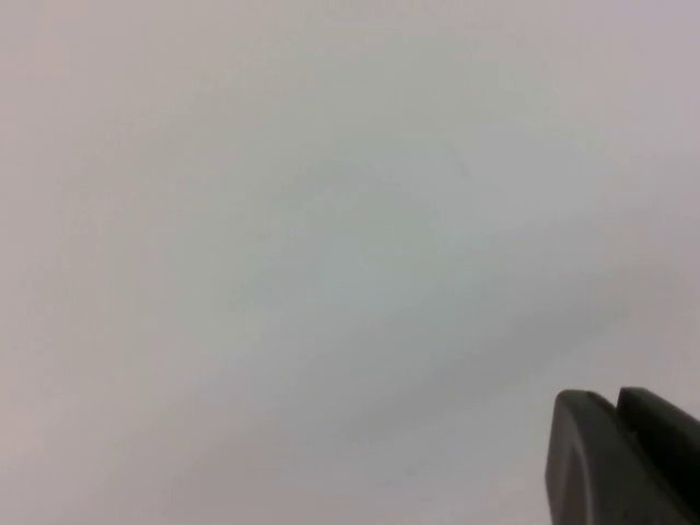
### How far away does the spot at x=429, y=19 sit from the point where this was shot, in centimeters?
34

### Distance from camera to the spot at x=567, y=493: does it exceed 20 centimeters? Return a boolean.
False

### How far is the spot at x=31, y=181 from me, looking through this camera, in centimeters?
34

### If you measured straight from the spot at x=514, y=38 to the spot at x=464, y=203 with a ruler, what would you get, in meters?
0.09

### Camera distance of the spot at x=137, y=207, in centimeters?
35

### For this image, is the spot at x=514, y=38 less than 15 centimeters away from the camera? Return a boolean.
False

